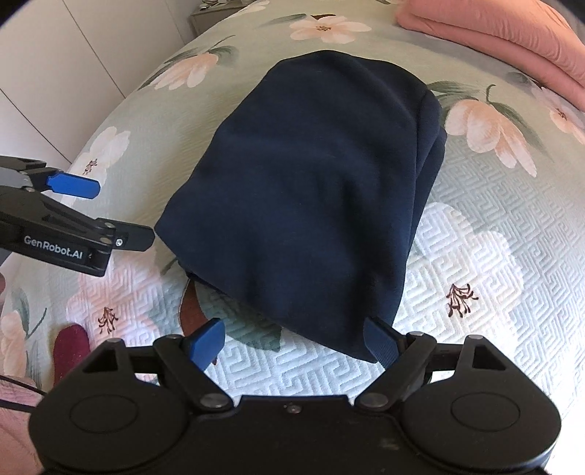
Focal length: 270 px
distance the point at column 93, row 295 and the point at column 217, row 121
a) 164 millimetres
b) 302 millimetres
b
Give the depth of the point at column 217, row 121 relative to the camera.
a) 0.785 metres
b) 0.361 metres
b
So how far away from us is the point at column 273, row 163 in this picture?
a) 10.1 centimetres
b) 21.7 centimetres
b
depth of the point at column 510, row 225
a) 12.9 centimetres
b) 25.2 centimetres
b
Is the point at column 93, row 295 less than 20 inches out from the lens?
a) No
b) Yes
b
